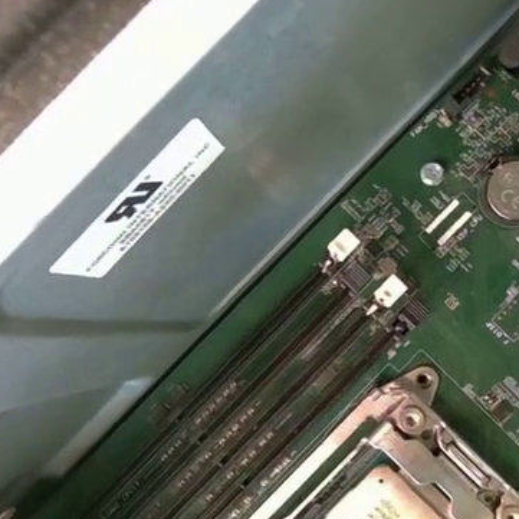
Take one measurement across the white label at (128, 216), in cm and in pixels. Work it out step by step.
Real size ≈ 3.0 cm
Edges: (73, 275), (210, 132)
Size in pixels = √((210 - 73)² + (275 - 132)²) = 198 px
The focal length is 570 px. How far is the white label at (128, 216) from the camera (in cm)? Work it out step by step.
Depth = focal length · real size / size in pixels = 570 · 3.0 / 198 = 8.6 cm
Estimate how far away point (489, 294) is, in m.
0.192
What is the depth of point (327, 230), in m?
0.193
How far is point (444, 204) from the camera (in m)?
0.193
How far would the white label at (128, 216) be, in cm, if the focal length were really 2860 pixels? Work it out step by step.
Depth = focal length · real size / size in pixels = 2860 · 3.0 / 198 = 43.3 cm
